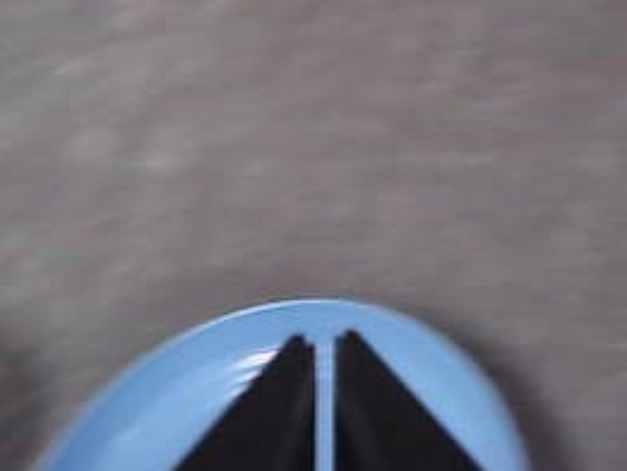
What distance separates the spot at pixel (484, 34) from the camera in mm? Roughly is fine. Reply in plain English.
The spot at pixel (484, 34) sits about 535 mm away.
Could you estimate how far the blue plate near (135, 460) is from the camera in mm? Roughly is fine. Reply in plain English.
Roughly 439 mm from the viewpoint.
